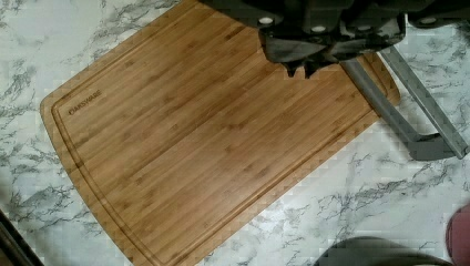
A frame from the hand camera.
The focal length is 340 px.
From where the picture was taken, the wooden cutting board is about 448 mm away.
